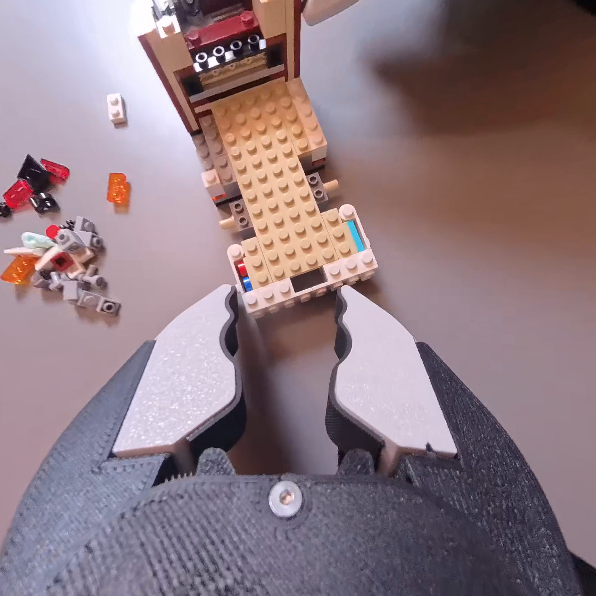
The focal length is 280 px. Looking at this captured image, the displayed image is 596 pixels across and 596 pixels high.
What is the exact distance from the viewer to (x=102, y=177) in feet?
0.525

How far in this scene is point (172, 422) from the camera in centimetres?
6.5

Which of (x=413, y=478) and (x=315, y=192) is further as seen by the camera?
(x=315, y=192)

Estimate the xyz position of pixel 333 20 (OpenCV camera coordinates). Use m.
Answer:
(0.021, -0.167, 0.176)

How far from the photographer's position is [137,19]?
4.30 inches

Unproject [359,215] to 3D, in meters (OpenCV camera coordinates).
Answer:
(0.033, -0.045, 0.156)

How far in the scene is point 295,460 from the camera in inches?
5.33

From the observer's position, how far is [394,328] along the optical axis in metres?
0.099

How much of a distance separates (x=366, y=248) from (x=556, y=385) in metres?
0.116

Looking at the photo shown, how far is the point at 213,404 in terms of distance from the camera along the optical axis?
0.227ft

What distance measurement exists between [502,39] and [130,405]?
0.260m

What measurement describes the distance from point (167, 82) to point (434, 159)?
0.139m

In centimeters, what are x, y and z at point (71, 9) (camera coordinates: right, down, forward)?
(-14.4, -18.2, 17.8)

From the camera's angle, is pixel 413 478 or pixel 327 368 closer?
pixel 413 478

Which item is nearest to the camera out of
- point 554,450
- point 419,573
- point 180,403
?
point 419,573

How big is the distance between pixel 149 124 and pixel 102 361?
13.8 centimetres

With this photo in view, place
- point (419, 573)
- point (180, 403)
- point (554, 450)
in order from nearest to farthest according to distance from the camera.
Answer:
point (419, 573) < point (180, 403) < point (554, 450)

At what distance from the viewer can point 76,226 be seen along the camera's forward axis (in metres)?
0.147

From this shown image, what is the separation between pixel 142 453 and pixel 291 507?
0.034 m

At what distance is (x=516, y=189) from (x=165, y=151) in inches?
7.73

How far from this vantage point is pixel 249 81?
140 millimetres

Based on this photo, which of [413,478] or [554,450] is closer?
[413,478]

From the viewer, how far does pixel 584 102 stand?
165 mm
